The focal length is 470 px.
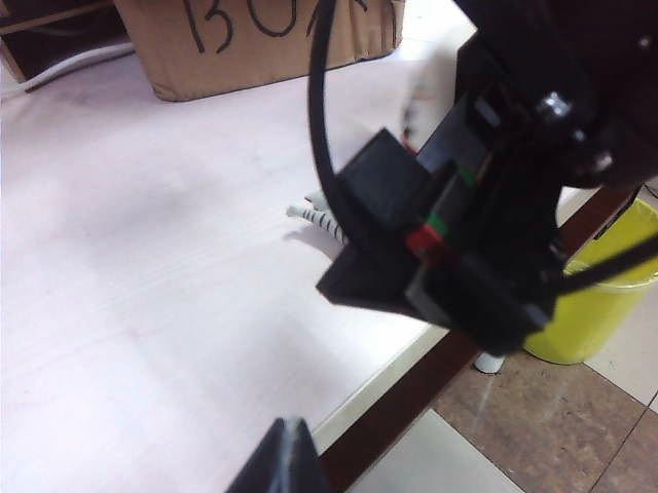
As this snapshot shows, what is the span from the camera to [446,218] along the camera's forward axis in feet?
0.323

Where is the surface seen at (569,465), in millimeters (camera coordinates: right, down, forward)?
(426, 402, 864)

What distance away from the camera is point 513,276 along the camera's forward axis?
0.098m

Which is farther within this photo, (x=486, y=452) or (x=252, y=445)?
(x=486, y=452)

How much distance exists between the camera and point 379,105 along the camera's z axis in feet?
1.029

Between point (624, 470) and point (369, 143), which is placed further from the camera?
point (624, 470)

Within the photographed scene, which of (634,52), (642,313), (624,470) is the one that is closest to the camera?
(634,52)

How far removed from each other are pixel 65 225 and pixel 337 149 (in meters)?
0.158

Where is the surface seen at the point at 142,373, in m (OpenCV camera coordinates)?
(-0.080, 0.051, 0.191)

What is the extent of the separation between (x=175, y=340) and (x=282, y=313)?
0.153ft

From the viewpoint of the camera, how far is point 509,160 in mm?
115

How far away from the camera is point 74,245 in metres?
0.242

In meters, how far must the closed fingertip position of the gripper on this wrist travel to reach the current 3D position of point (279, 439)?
0.007

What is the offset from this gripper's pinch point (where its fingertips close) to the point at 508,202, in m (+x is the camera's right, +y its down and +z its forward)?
(0.048, -0.048, 0.011)

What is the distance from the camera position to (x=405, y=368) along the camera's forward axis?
20.1 centimetres

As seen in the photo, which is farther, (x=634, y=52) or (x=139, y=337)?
(x=139, y=337)

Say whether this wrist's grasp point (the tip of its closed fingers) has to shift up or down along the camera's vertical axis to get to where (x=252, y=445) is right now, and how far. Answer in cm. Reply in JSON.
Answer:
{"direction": "down", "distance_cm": 3.3}

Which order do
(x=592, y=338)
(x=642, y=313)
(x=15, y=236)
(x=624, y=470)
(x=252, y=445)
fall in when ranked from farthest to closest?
(x=642, y=313) > (x=592, y=338) > (x=624, y=470) > (x=15, y=236) > (x=252, y=445)

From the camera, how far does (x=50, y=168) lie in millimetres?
288

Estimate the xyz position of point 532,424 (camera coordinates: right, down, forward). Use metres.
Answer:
(0.381, 0.347, 0.920)

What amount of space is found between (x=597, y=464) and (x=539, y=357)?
225mm

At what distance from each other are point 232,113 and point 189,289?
0.148 metres

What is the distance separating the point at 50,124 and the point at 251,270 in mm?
207

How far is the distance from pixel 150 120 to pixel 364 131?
0.479 feet

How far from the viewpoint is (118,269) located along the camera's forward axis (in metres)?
0.230

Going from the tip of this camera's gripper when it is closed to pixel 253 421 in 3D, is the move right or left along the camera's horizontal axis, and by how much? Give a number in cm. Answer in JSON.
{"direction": "left", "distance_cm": 2.2}

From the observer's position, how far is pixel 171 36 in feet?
0.985
